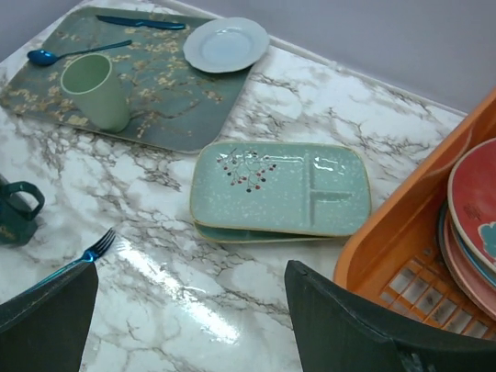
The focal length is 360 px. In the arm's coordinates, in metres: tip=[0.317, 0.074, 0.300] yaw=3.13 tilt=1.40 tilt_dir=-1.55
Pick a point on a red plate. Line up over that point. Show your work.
Red plate: at (472, 179)
Going straight down, the gripper lands at: (240, 371)
Offset right in the picture ≈ 0.250 m
Offset up in the picture ≈ 0.159 m
Picture right, in the arm's axes = (cos(yaw), sin(yaw)) = (cos(3.13), sin(3.13)) = (-1.000, 0.012)
Picture up, in the arm's axes = (-sin(yaw), cos(yaw)) = (-0.012, -1.000)
Move = offset right × picture right + offset up × picture up = 0.250 × (-1.000, 0.012) + 0.159 × (-0.012, -1.000) = (-0.252, -0.156) m
Target = tip + move = (0.317, 0.074) + (-0.252, -0.156) = (0.065, -0.082) m
Distance to move = √((-0.252)² + (-0.156)²) = 0.296 m
Lined up before moving (within 0.02 m)? 0.296 ≥ 0.02, so no
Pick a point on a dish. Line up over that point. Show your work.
Dish: at (213, 234)
Going straight down, the gripper lands at: (240, 371)
Offset right in the picture ≈ -0.023 m
Offset up in the picture ≈ 0.153 m
Picture right, in the arm's axes = (cos(yaw), sin(yaw)) = (cos(3.13), sin(3.13)) = (-1.000, 0.012)
Picture up, in the arm's axes = (-sin(yaw), cos(yaw)) = (-0.012, -1.000)
Move = offset right × picture right + offset up × picture up = -0.023 × (-1.000, 0.012) + 0.153 × (-0.012, -1.000) = (0.021, -0.153) m
Target = tip + move = (0.317, 0.074) + (0.021, -0.153) = (0.338, -0.079) m
Distance to move = √(0.021² + (-0.153)²) = 0.154 m
Lined up before moving (within 0.02 m)? 0.154 ≥ 0.02, so no
